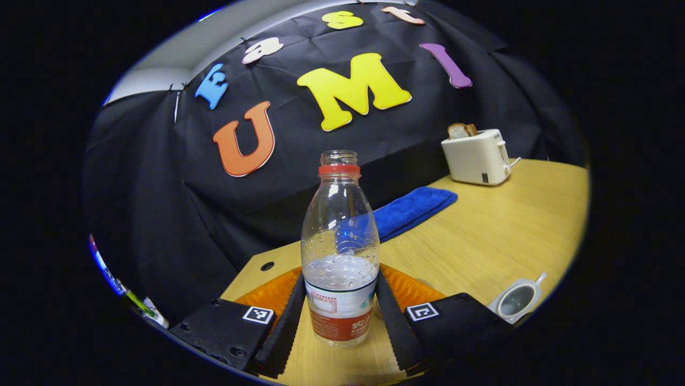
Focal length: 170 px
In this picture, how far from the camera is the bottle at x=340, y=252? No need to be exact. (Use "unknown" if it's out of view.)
93 millimetres
